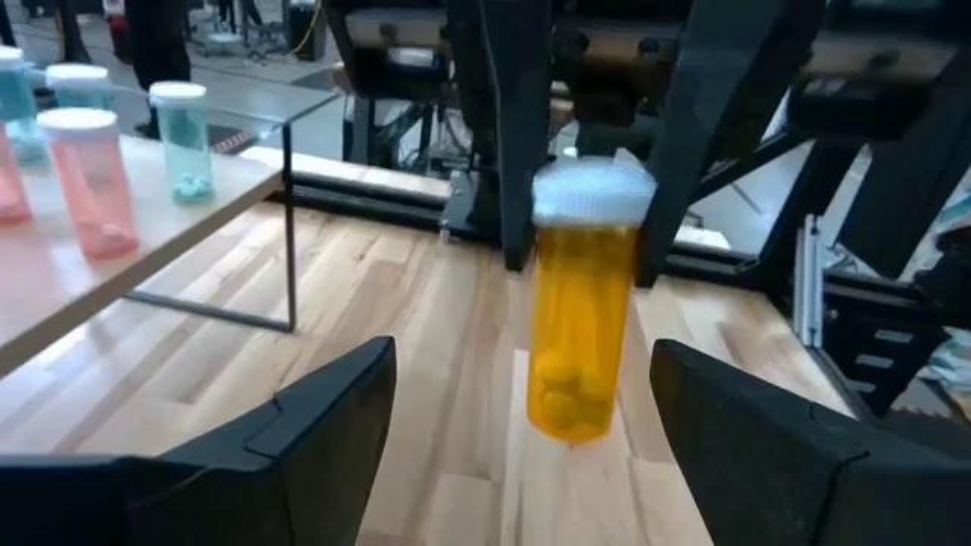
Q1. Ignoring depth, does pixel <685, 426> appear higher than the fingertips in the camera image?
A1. no

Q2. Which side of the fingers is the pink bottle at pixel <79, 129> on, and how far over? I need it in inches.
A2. left by 6.9

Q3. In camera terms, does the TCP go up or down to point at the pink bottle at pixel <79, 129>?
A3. up

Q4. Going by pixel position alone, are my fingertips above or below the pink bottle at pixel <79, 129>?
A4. below

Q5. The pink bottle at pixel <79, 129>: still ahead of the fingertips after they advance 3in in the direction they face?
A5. yes

